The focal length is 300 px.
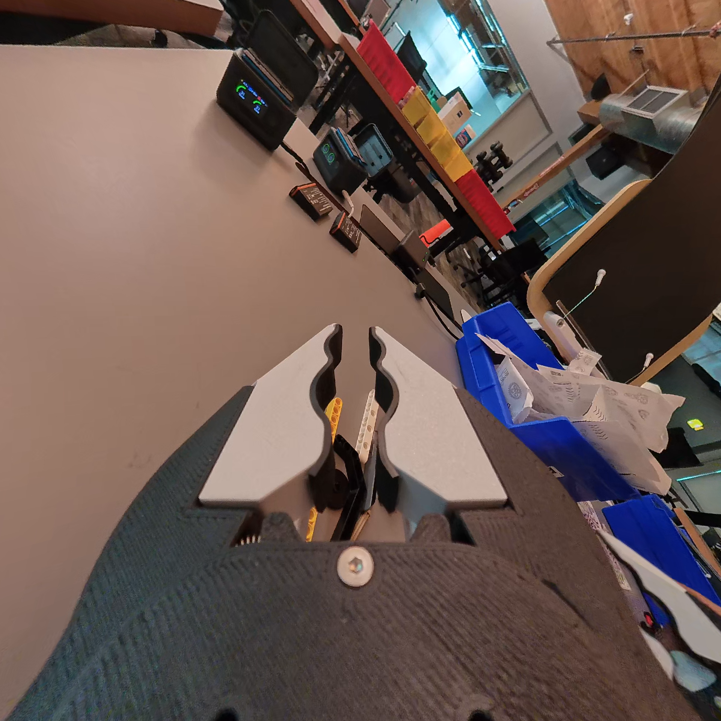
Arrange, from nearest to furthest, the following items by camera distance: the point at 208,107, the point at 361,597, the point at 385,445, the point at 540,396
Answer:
the point at 361,597
the point at 385,445
the point at 208,107
the point at 540,396

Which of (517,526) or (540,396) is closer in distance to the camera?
(517,526)

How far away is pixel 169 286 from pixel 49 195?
0.216 ft

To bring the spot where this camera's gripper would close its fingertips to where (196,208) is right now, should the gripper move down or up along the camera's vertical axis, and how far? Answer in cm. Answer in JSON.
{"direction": "up", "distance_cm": 10.0}

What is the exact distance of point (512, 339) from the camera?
0.50 metres

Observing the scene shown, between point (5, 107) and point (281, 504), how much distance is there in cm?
25.7

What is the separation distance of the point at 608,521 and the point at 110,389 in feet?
2.91

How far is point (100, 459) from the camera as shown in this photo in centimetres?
12.0

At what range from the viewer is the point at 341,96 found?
143.0 centimetres

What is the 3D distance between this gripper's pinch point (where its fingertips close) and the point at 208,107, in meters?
0.33

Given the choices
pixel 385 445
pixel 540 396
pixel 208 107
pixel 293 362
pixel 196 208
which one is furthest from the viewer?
pixel 540 396

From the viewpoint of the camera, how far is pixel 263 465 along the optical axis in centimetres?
7.1

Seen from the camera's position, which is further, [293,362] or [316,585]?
[293,362]

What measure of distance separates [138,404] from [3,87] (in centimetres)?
19.5

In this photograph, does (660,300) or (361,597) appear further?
(660,300)

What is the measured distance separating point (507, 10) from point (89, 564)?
310.74 inches

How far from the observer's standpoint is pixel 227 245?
23.2 cm

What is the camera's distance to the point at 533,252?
3.82m

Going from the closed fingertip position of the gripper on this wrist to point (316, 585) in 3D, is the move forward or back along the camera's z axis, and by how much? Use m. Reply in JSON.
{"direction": "back", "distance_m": 0.105}

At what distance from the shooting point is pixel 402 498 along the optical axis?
0.236 ft

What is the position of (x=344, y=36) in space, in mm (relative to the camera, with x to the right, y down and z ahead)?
(-61, -1268, 1183)

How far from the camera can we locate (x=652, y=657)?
0.04 metres

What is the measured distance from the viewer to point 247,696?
0.04 m

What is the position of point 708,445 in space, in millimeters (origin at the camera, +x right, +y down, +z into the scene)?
(5301, 1297, 4614)

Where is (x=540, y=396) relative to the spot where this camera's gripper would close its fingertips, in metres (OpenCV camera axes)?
(0.244, 0.063, 0.257)

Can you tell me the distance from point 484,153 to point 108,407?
7.570 feet

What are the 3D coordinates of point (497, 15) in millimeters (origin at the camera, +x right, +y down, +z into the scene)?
(2239, -5637, 4949)
